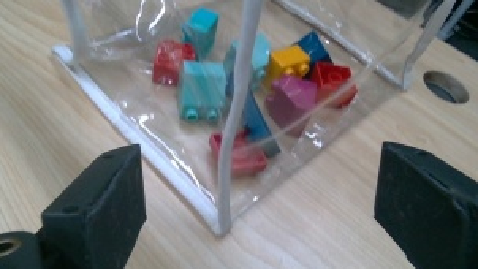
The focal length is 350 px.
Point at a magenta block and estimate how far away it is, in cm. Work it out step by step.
Location: (292, 97)
Endpoints: (281, 125), (299, 79)
Apparent size = sqrt((299 - 281)^2 + (125 - 79)^2) = 49 px
Real size ≈ 3.8 cm
Depth = focal length * real size / apparent size = 350 * 3.8 / 49 = 27.1 cm
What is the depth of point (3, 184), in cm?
20.5
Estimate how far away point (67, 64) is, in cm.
26.6
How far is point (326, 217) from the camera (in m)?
0.232
